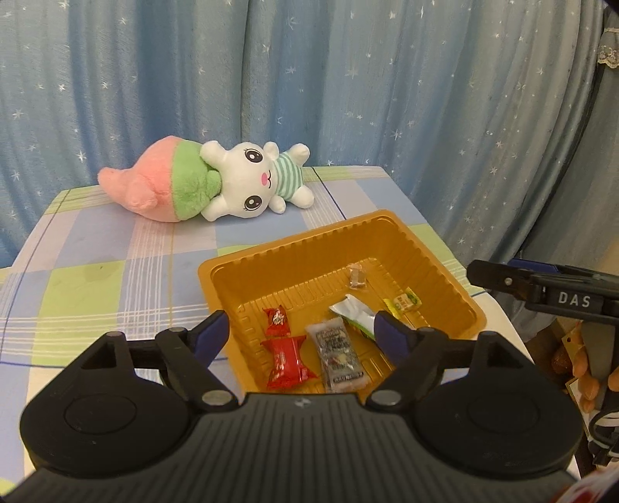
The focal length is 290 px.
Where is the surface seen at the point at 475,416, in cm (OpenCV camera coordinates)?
(3.8, 3.8, 4.7)

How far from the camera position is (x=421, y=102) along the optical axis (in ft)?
2.251

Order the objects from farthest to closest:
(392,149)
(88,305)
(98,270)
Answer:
(392,149), (98,270), (88,305)

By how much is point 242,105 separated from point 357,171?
0.972 feet

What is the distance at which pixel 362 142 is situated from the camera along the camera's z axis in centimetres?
66.7

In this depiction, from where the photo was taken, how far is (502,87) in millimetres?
668

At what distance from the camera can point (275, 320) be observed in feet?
1.041

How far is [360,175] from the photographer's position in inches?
24.70

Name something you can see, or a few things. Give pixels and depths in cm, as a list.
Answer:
- blue starred curtain [348, 96]: 59.7 cm
- orange tray [444, 271]: 33.2 cm
- grey packet [338, 355]: 28.8 cm
- plush rabbit [217, 181]: 42.6 cm
- counter [115, 271]: 36.7 cm

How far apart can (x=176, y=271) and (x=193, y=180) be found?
0.134 m

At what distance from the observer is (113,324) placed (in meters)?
0.304

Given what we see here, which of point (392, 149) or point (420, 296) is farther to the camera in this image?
point (392, 149)

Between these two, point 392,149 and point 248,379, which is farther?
point 392,149

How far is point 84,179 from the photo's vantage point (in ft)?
1.777

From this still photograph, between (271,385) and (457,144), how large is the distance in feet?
2.627

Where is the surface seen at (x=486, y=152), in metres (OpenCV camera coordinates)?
(0.683, -0.345, 0.874)

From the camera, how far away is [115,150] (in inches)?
21.37

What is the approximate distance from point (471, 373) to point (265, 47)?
0.608m
